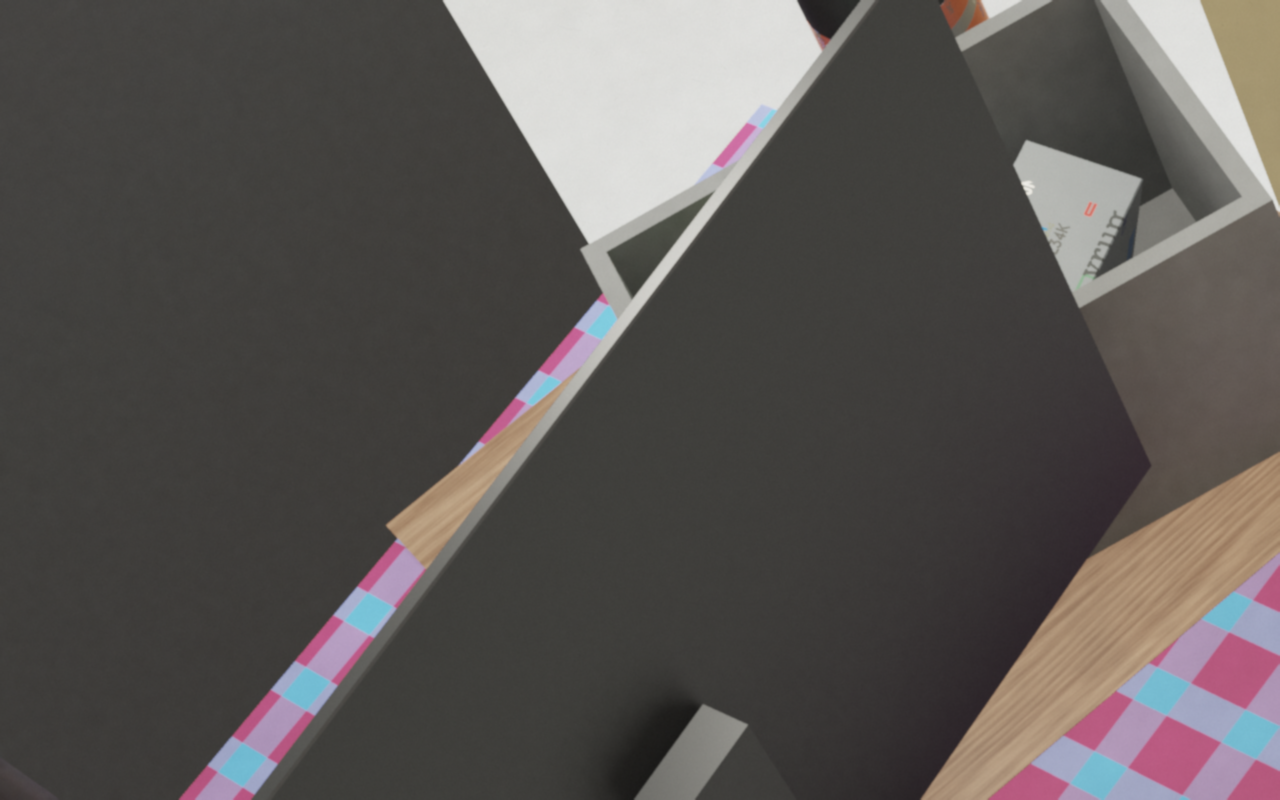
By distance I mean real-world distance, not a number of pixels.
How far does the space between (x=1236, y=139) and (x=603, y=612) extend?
1.707 metres

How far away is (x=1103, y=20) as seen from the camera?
1972 mm

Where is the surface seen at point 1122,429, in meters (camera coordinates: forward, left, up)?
(1.817, -0.226, -0.014)

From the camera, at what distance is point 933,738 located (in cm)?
177.4

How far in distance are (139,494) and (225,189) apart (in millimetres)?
201

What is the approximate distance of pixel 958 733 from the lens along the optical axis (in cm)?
178.9

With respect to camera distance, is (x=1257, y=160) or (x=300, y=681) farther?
(x=1257, y=160)

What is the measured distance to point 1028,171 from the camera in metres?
1.936

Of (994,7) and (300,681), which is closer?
(300,681)

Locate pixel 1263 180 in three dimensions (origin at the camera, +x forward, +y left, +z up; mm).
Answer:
(3124, -503, 177)

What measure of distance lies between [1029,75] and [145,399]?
0.673 meters

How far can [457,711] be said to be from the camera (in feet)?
4.941

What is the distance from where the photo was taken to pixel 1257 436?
1.933 meters

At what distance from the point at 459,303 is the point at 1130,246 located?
70.9cm

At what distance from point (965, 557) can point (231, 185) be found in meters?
0.778

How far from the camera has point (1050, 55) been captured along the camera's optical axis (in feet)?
6.489

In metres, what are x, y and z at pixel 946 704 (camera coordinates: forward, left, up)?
(1.774, -0.140, -0.139)

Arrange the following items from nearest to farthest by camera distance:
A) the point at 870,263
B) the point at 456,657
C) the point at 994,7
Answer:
1. the point at 456,657
2. the point at 870,263
3. the point at 994,7

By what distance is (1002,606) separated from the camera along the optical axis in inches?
70.25

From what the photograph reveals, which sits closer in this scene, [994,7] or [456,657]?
[456,657]

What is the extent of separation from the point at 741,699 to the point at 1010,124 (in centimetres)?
46.7

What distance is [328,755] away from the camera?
145.6 cm

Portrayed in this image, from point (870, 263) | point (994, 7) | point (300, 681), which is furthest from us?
point (994, 7)
